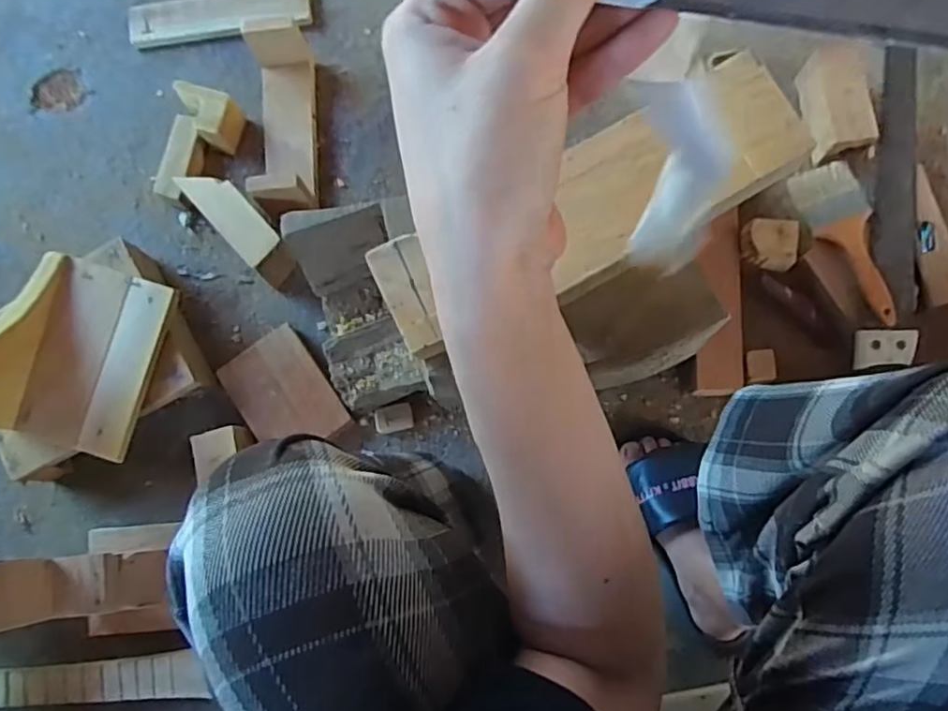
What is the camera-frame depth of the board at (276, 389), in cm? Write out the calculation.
Edge pixels: (264, 335), (333, 439)
Real size parallel to the image plane ≈ 14.8 cm
Size in the image = √((333 - 264)² + (439 - 335)²) = 125 px
Focal length ≈ 640 px
Depth = focal length · real size / size in the image = 640 · 14.8 / 125 = 75.8 cm
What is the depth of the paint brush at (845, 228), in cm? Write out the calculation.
Edge pixels: (803, 171), (895, 324)
Real size parallel to the image plane ≈ 19.7 cm
Size in the image = √((895 - 803)² + (324 - 171)²) = 179 px
Depth = focal length · real size / size in the image = 640 · 19.7 / 179 = 70.4 cm
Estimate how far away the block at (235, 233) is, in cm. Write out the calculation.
Edge pixels: (177, 177), (281, 288)
Real size parallel to the image plane ≈ 18.1 cm
Size in the image = √((281 - 177)² + (288 - 177)²) = 152 px
Depth = focal length · real size / size in the image = 640 · 18.1 / 152 = 76.2 cm
